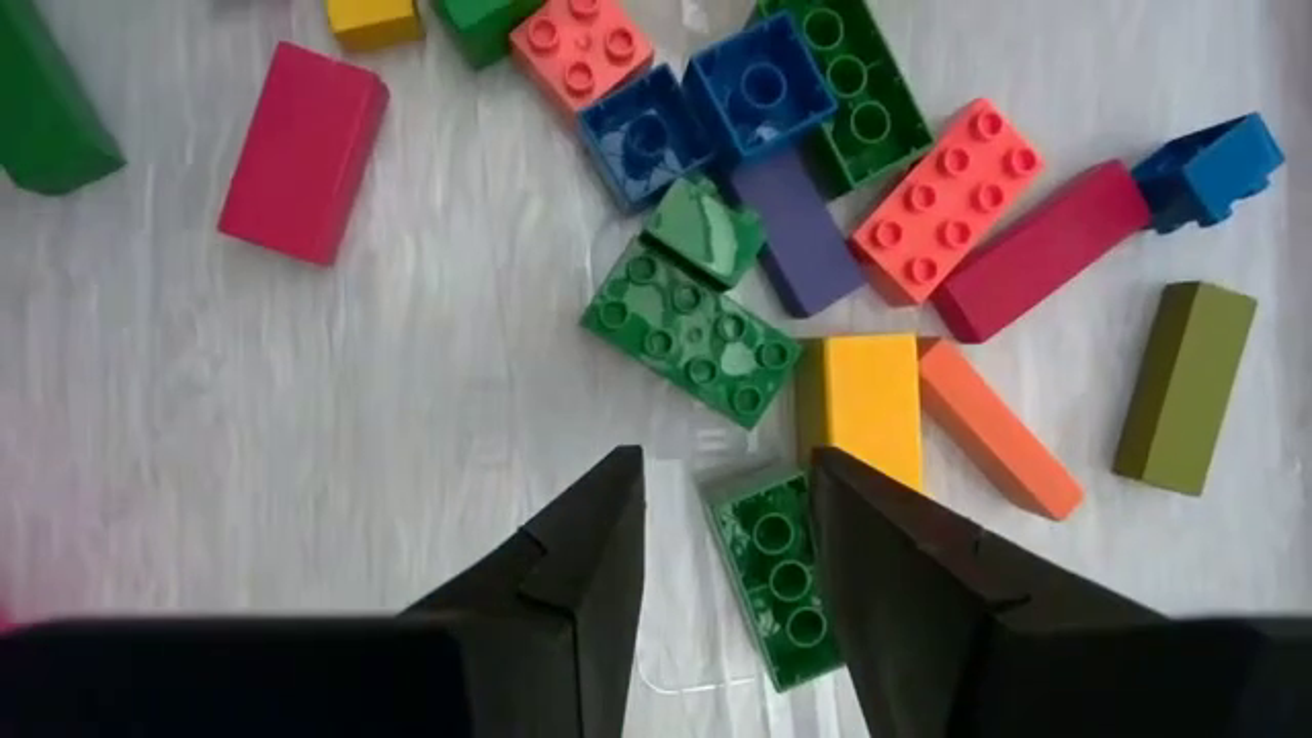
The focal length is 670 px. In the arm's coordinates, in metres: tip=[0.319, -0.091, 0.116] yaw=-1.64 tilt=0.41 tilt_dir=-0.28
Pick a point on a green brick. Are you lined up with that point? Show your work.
Green brick: at (663, 318)
Spot straight below the gripper: (654, 437)
Offset right in the image ≈ 0.000 m
Offset up in the image ≈ 0.037 m
Image right, in the arm's axes = (cos(yaw), sin(yaw)) = (cos(-1.64), sin(-1.64)) = (-0.069, -0.998)
Image up, in the arm's axes = (-sin(yaw), cos(yaw)) = (0.998, -0.069)
Move = offset right × image right + offset up × image up = 0.000 × (-0.069, -0.998) + 0.037 × (0.998, -0.069) = (0.037, -0.003) m
New position = tip + move = (0.319, -0.091) + (0.037, -0.003) = (0.356, -0.094) m
Distance to move = √(0.037² + (-0.003)²) = 0.037 m
Lined up (within 0.02 m)? 0.037 ≥ 0.02, so no
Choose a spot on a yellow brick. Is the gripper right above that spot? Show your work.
Yellow brick: at (857, 378)
Spot straight below the gripper: (654, 437)
Offset right in the image ≈ 0.058 m
Offset up in the image ≈ 0.019 m
Image right, in the arm's axes = (cos(yaw), sin(yaw)) = (cos(-1.64), sin(-1.64)) = (-0.069, -0.998)
Image up, in the arm's axes = (-sin(yaw), cos(yaw)) = (0.998, -0.069)
Move = offset right × image right + offset up × image up = 0.058 × (-0.069, -0.998) + 0.019 × (0.998, -0.069) = (0.015, -0.059) m
New position = tip + move = (0.319, -0.091) + (0.015, -0.059) = (0.334, -0.150) m
Distance to move = √(0.015² + (-0.059)²) = 0.061 m
Lined up (within 0.02 m)? 0.061 ≥ 0.02, so no
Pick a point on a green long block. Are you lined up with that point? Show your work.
Green long block: at (1204, 314)
Spot straight below the gripper: (654, 437)
Offset right in the image ≈ 0.189 m
Offset up in the image ≈ 0.042 m
Image right, in the arm's axes = (cos(yaw), sin(yaw)) = (cos(-1.64), sin(-1.64)) = (-0.069, -0.998)
Image up, in the arm's axes = (-sin(yaw), cos(yaw)) = (0.998, -0.069)
Move = offset right × image right + offset up × image up = 0.189 × (-0.069, -0.998) + 0.042 × (0.998, -0.069) = (0.029, -0.192) m
New position = tip + move = (0.319, -0.091) + (0.029, -0.192) = (0.348, -0.283) m
Distance to move = √(0.029² + (-0.192)²) = 0.194 m
Lined up (within 0.02 m)? 0.194 ≥ 0.02, so no
